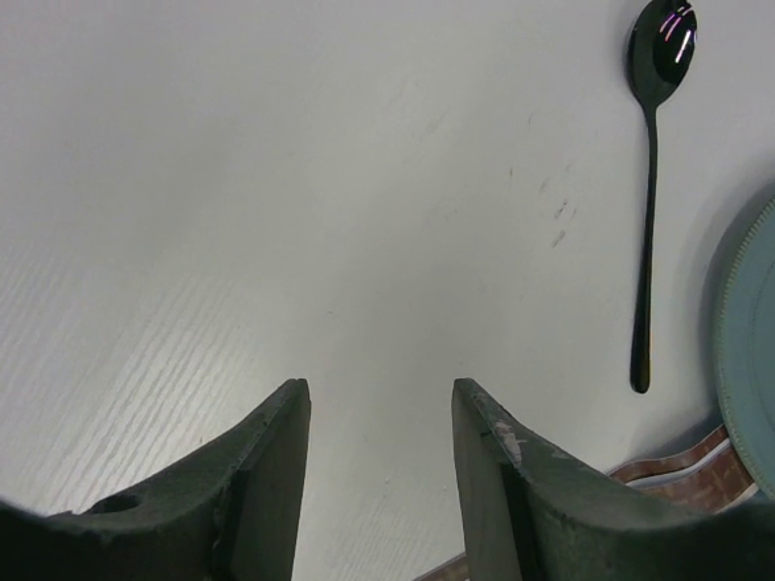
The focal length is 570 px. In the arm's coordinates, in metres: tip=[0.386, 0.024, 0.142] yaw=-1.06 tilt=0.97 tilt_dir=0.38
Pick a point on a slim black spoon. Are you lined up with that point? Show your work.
Slim black spoon: at (648, 199)
Where the gripper would land, going straight down: (333, 378)
Error right in the picture ≈ 0.172 m
Error up in the picture ≈ 0.095 m
Picture right, in the arm's axes = (cos(yaw), sin(yaw)) = (cos(-1.06), sin(-1.06)) = (0.489, -0.872)
Picture up, in the arm's axes = (-sin(yaw), cos(yaw)) = (0.872, 0.489)
Move = error right × picture right + error up × picture up = 0.172 × (0.489, -0.872) + 0.095 × (0.872, 0.489) = (0.167, -0.104) m
New position = tip + move = (0.386, 0.024) + (0.167, -0.104) = (0.553, -0.080) m
Length of the move = √(0.167² + (-0.104)²) = 0.197 m
Lined up (within 0.02 m)? 0.197 ≥ 0.02, so no
